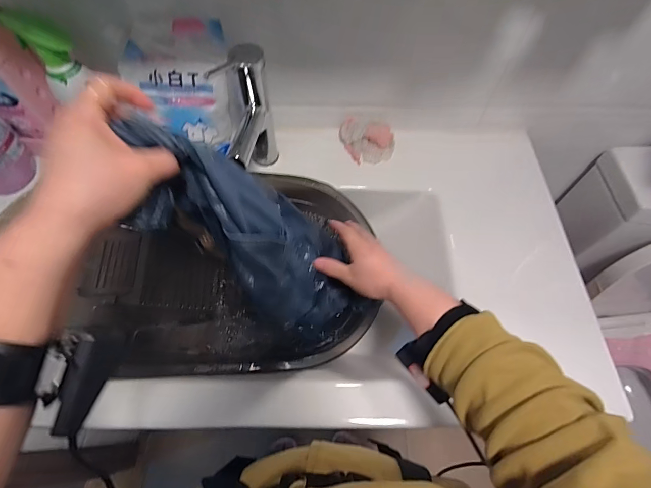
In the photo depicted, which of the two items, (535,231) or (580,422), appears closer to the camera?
(580,422)

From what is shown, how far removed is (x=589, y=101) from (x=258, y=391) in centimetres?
83.0

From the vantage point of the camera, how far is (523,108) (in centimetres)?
61.3

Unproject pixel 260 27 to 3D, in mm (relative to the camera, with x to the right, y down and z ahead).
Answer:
(-100, -334, 547)

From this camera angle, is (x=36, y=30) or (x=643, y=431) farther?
(x=643, y=431)

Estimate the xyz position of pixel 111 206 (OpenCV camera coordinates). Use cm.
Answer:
(-15.2, -2.7, 25.1)

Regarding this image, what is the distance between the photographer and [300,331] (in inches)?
21.68

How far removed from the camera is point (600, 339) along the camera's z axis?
19.72 inches

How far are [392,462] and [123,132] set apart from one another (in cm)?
39.6

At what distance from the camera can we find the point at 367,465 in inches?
13.47

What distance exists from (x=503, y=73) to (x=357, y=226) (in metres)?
0.360

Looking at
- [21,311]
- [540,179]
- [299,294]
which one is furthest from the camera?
[540,179]

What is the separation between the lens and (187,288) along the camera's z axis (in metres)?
0.564

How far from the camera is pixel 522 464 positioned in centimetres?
26.3

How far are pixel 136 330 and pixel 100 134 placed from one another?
1.364 ft

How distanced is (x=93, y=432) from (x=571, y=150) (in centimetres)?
141.3

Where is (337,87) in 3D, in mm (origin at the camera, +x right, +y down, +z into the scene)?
(22, -284, 642)

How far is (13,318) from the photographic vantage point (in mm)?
211

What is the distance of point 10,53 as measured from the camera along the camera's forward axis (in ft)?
1.702

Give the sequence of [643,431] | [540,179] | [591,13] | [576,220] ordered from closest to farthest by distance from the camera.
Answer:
[591,13] < [540,179] < [576,220] < [643,431]

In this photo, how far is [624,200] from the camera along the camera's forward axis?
69.3 centimetres

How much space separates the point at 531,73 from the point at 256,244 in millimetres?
539

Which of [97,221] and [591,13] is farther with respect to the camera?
[591,13]
